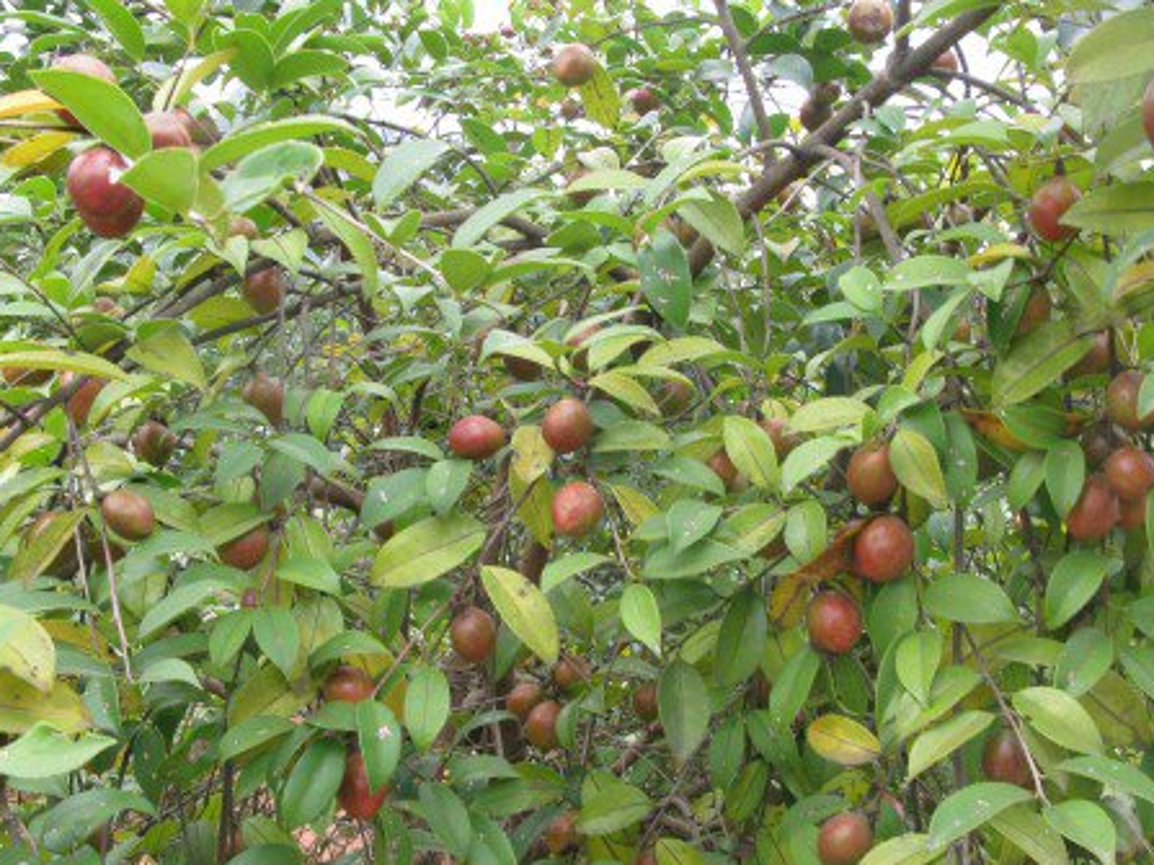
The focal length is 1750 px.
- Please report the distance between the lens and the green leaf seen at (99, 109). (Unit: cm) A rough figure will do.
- 69 centimeters
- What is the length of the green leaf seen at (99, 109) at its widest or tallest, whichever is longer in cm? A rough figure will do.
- 6 centimeters
